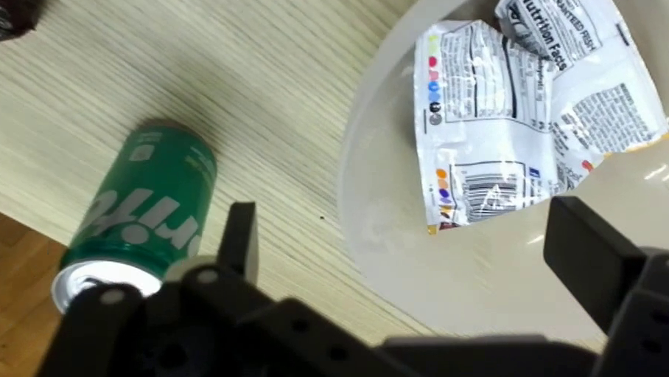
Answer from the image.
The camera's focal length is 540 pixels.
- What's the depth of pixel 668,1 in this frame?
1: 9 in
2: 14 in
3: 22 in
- 1
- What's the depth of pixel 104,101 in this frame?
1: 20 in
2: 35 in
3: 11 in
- 3
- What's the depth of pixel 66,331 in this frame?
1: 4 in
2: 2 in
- 1
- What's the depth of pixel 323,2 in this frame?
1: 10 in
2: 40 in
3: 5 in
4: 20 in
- 1
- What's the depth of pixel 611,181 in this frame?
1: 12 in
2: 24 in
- 1
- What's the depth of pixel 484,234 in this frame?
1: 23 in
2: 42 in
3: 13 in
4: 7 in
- 3
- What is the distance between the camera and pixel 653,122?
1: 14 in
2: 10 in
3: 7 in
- 2
